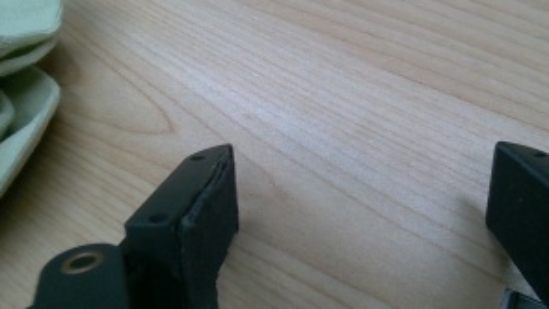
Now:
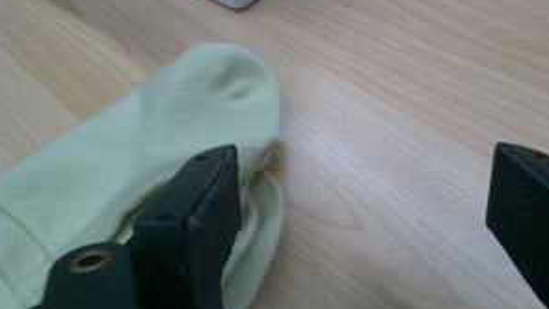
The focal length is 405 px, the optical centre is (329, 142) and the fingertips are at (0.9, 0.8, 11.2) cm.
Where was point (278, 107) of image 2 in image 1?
[57, 0]
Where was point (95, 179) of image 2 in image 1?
out of view
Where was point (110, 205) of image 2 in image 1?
out of view
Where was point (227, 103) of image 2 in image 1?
out of view
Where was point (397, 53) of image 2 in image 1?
out of view
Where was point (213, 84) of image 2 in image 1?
out of view
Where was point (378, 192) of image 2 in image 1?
[198, 89]
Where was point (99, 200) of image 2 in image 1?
out of view
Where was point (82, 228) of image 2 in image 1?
out of view
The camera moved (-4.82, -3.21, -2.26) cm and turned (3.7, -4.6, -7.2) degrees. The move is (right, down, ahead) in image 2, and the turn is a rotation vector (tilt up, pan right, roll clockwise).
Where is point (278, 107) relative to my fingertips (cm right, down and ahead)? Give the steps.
In image 1: (57, 0)
Lens distortion: small
Corrected for the turn = (57, 0) rotated by (-3.7, 4.6, 7.2) degrees = (124, 6)
Parallax in x = 124 - 278 = -154 px
Pixels from centre = 124 - 329 = -205 px
Depth = (focal length · move right - pixels from centre · move ahead) / parallax = (405 · (-4.82) - (-205) · (-2.26)) / (-154) = (-1952.1 - 463.3) / (-154) = -2415.4 / (-154) = 15.7 cm
Right of the camera = (x - centre x) · depth / focal length = (278 - 329) · 15.7 / 405 = -2.0 cm
Down from the camera = (y - centre y) · depth / focal length = (107 - 142) · 15.7 / 405 = -1.4 cm
Offset = (right, down, depth) - fingertips = (-2.0, -1.4, 15.7) - (0.9, 0.8, 11.2) = (-2.9, -2.2, 4.5) cm
If I closed now, would that point be between the fingertips? no
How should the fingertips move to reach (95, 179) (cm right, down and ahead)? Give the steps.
In image 1: out of view, so can't triangulate
Estimated depth ≈ 14.1 cm
Right of the camera = (x - centre x) · depth / focal length = (95 - 329) · 14.1 / 405 = -8.1 cm
Down from the camera = (y - centre y) · depth / focal length = (179 - 142) · 14.1 / 405 = 1.3 cm
Offset = (right, down, depth) - fingertips = (-8.1, 1.3, 14.1) - (0.9, 0.8, 11.2) = (-9.0, 0.5, 2.9) cm
If I closed now, would that point be between the fingertips? no
